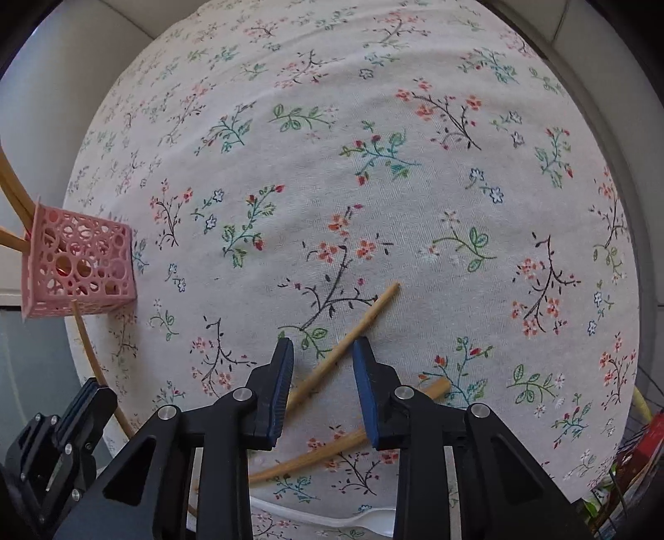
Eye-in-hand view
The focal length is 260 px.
- i need the depth for the surface at <272, 166>
In cm, please.
- roughly 14.3 centimeters
- Check whether the distance from the camera to the surface at <240, 272> exceeds 30 centimeters. (Y/N)
- N
- In this picture, how far from the camera is the surface at <195, 230> in cm?
- roughly 15.6 centimeters
